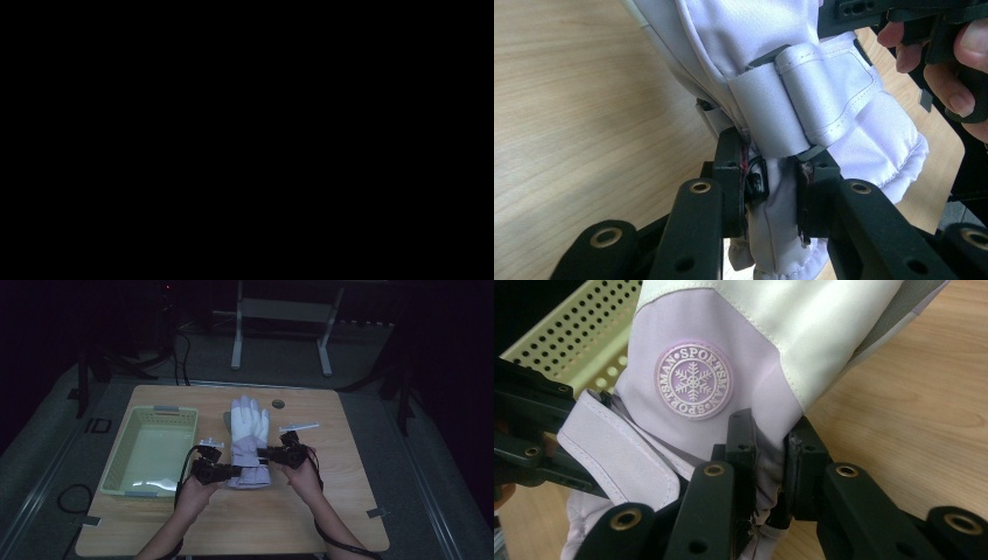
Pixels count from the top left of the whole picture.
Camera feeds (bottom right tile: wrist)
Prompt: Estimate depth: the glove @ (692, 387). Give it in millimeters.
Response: About 91 mm

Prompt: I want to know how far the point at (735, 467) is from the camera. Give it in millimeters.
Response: About 75 mm

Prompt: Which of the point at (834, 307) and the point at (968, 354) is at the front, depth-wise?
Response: The point at (834, 307)

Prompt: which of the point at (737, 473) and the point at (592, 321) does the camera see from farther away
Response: The point at (592, 321)

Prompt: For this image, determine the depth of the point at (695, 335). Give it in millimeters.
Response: About 87 mm

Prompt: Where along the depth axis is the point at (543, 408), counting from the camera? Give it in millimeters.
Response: About 127 mm

